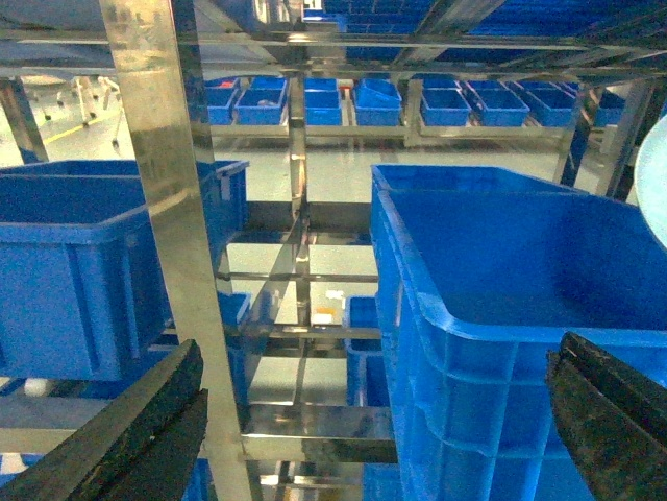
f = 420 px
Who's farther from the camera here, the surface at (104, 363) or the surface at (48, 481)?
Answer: surface at (104, 363)
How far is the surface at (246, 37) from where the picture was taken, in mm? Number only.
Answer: 474
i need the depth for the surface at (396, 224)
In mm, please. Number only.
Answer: 422
